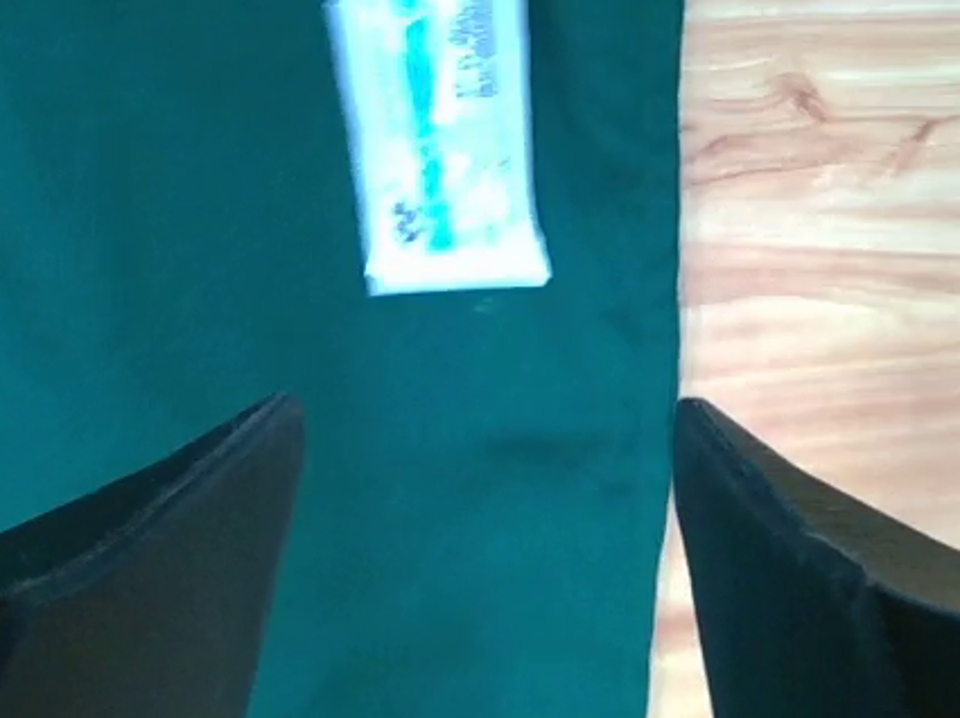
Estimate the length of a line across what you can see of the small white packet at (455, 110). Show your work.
Real span ≈ 4.8 cm
Edges: (348, 120), (528, 104)
Span in the image = sqrt((528 - 348)^2 + (120 - 104)^2) = 181 px
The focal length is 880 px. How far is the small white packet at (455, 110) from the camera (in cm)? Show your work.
Distance = focal length * real span / span in the image = 880 * 4.8 / 181 = 23.3 cm
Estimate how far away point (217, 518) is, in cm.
11.0
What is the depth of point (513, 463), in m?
0.28
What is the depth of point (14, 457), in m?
0.26
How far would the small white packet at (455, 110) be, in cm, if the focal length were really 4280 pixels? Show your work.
Distance = focal length * real span / span in the image = 4280 * 4.8 / 181 = 113.5 cm
